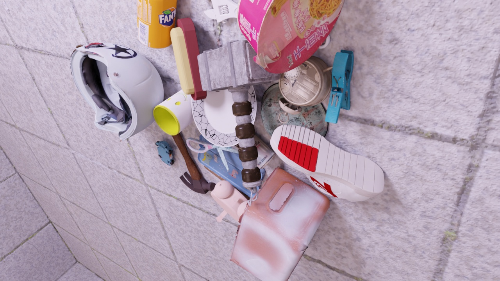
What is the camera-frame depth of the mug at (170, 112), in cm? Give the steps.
Edge pixels: (155, 122), (191, 98)
Physical size across the view ≈ 10.7 cm
Apparent size = √((191 − 155)² + (122 − 98)²) = 43 px
Focal length ≈ 360 px
Depth = focal length × physical size / apparent size = 360 × 10.7 / 43 = 89.6 cm
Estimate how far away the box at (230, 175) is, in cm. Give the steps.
Edge pixels: (198, 155), (250, 192)
Physical size across the view ≈ 17.5 cm
Apparent size = √((250 − 198)² + (192 − 155)²) = 64 px
Depth = focal length × physical size / apparent size = 360 × 17.5 / 64 = 98.4 cm
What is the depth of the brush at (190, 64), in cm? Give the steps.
Edge pixels: (180, 18), (195, 100)
Physical size across the view ≈ 17.8 cm
Apparent size = √((195 − 180)² + (100 − 18)²) = 83 px
Depth = focal length × physical size / apparent size = 360 × 17.8 / 83 = 77.2 cm
